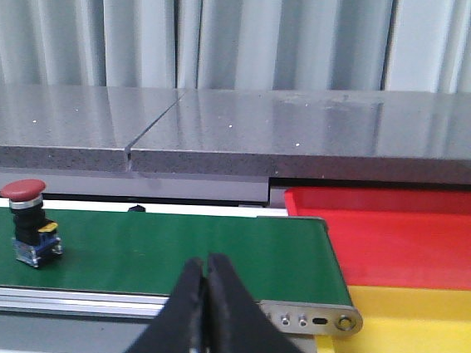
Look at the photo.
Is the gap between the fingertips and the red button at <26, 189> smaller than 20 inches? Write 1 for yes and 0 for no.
1
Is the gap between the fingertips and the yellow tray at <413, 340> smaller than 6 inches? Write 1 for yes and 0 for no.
0
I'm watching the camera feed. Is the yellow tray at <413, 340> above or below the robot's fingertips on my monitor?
below
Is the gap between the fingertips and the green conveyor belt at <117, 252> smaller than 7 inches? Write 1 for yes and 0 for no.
0
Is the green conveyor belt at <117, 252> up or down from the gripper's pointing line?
down
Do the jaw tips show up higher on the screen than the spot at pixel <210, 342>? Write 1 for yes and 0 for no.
1
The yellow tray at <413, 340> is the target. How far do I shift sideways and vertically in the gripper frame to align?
right: 7.4 inches / down: 8.0 inches
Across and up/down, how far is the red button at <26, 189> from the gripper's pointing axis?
left: 6.4 inches / down: 2.8 inches
